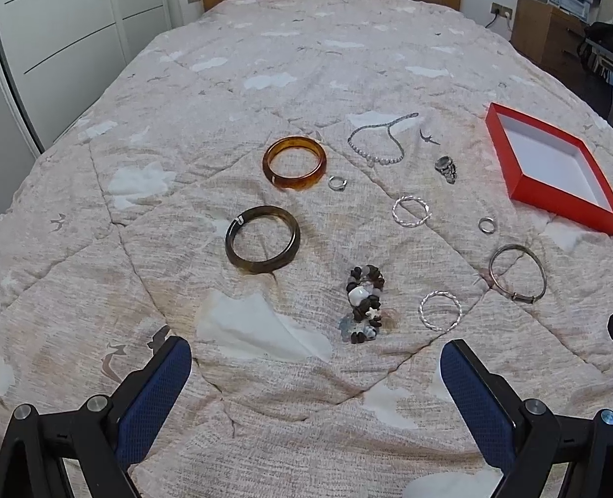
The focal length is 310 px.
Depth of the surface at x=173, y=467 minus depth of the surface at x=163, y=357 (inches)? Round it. 2 inches
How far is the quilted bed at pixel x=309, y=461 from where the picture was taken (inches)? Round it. 6 inches
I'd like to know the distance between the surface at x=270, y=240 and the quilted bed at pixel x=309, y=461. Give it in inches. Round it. 8 inches
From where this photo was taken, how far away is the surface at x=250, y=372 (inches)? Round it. 8 inches
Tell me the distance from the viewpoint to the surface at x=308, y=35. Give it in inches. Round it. 30 inches
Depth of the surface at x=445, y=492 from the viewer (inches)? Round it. 5 inches
